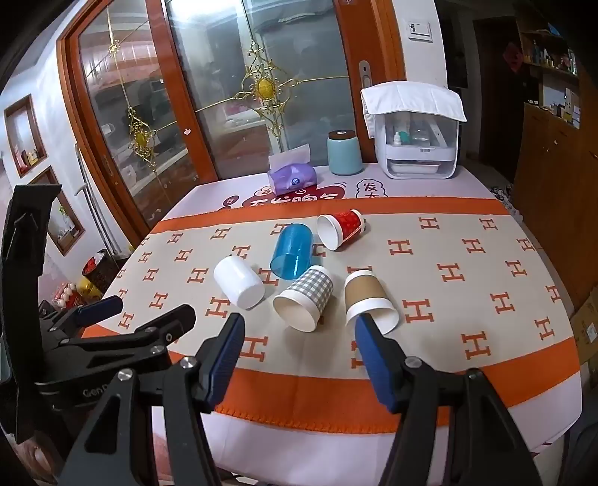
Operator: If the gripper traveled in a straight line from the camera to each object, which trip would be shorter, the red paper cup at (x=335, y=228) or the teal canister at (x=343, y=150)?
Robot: the red paper cup
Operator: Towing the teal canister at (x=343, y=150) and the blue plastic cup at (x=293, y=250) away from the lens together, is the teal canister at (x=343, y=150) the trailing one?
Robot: no
